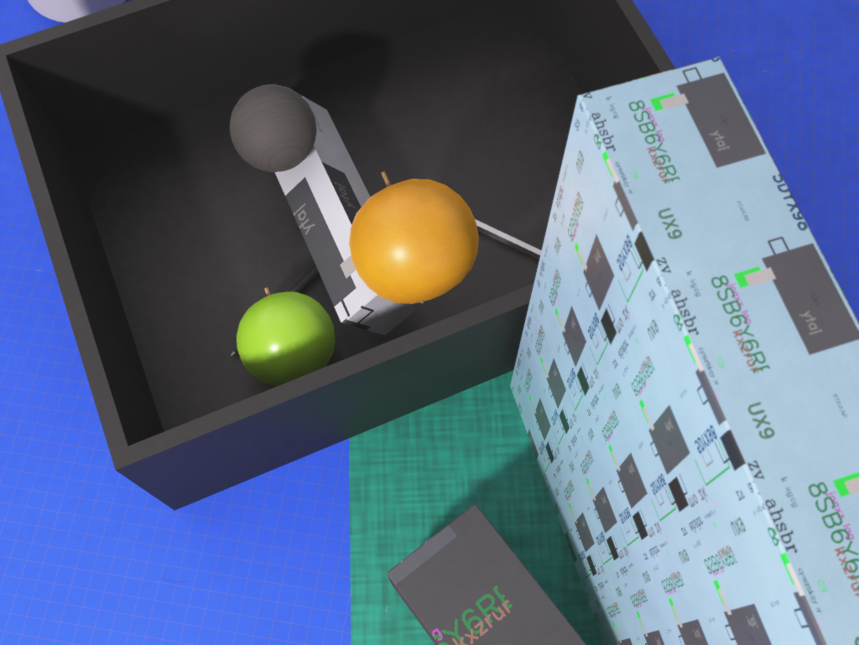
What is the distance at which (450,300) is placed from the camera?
2.164ft

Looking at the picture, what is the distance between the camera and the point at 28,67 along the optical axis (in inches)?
24.23

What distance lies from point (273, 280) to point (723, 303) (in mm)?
424

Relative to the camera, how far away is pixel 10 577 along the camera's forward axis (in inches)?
23.43

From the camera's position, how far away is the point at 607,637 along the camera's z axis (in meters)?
0.557

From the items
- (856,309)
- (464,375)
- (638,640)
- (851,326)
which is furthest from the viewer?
(856,309)

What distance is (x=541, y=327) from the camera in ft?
1.609

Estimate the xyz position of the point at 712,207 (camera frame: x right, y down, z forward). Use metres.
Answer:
(0.094, -0.038, 0.309)

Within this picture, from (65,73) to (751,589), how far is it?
21.58 inches

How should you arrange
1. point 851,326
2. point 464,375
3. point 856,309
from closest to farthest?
1. point 851,326
2. point 464,375
3. point 856,309

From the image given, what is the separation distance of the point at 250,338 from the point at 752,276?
0.364 m

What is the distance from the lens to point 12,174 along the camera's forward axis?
705 millimetres

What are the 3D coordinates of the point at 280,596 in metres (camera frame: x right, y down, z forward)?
(-0.094, 0.174, 0.589)

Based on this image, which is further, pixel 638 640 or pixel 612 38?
pixel 612 38

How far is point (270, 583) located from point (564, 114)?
1.328 ft

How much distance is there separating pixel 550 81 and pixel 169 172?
0.991 feet

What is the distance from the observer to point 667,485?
0.356 meters

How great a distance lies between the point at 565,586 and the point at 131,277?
1.214 feet

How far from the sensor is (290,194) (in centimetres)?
63.6

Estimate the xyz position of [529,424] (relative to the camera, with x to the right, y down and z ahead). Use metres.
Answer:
(0.066, 0.067, 0.607)

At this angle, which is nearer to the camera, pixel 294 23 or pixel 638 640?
pixel 638 640

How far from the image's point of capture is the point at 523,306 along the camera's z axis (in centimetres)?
53.3
